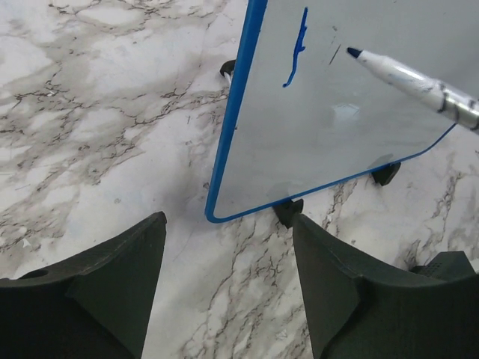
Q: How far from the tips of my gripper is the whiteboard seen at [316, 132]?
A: 9.4 centimeters
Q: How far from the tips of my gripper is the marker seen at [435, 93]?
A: 10.3 centimeters
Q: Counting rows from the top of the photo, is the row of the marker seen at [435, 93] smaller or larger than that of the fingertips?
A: smaller
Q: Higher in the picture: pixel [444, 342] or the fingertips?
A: the fingertips
